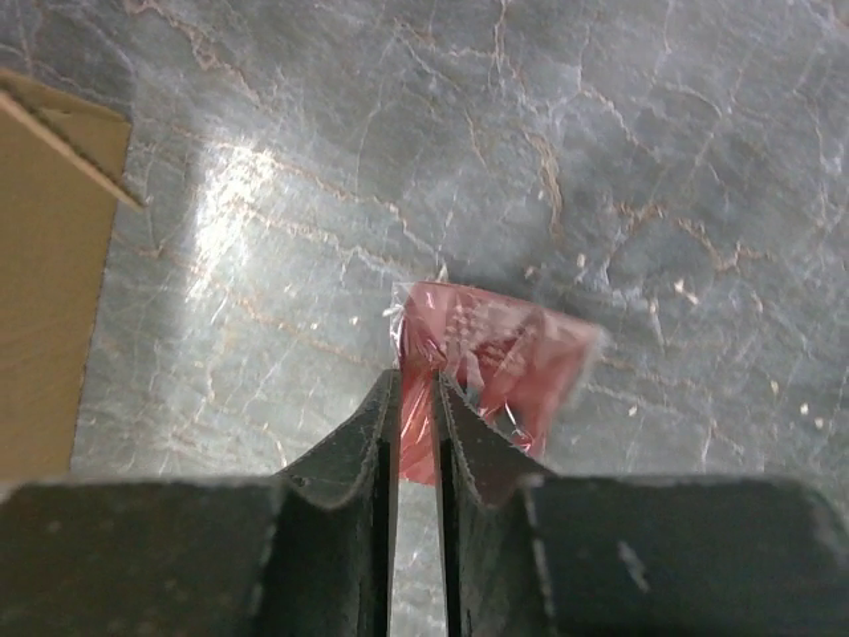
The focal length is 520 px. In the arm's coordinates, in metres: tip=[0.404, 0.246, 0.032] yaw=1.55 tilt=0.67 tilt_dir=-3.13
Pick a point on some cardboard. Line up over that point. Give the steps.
Cardboard: at (57, 215)
Spot straight below the gripper: (415, 367)
Error right in the image ≈ -0.093 m
Error up in the image ≈ 0.048 m
Image right, in the arm's axes = (cos(yaw), sin(yaw)) = (cos(1.55), sin(1.55)) = (0.021, 1.000)
Image up, in the arm's axes = (-sin(yaw), cos(yaw)) = (-1.000, 0.021)
Move = error right × image right + error up × image up = -0.093 × (0.021, 1.000) + 0.048 × (-1.000, 0.021) = (-0.050, -0.092) m
New position = tip + move = (0.404, 0.246) + (-0.050, -0.092) = (0.354, 0.154) m
Length of the move = √((-0.050)² + (-0.092)²) = 0.105 m
Lined up before the move (within 0.02 m)? 0.105 ≥ 0.02, so no
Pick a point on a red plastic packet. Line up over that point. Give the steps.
Red plastic packet: at (518, 354)
Spot straight below the gripper: (415, 367)
Error right in the image ≈ 0.032 m
Error up in the image ≈ 0.005 m
Image right, in the arm's axes = (cos(yaw), sin(yaw)) = (cos(1.55), sin(1.55)) = (0.021, 1.000)
Image up, in the arm's axes = (-sin(yaw), cos(yaw)) = (-1.000, 0.021)
Move = error right × image right + error up × image up = 0.032 × (0.021, 1.000) + 0.005 × (-1.000, 0.021) = (-0.004, 0.032) m
New position = tip + move = (0.404, 0.246) + (-0.004, 0.032) = (0.400, 0.278) m
Length of the move = √((-0.004)² + 0.032²) = 0.032 m
Lined up before the move (within 0.02 m)? 0.032 ≥ 0.02, so no
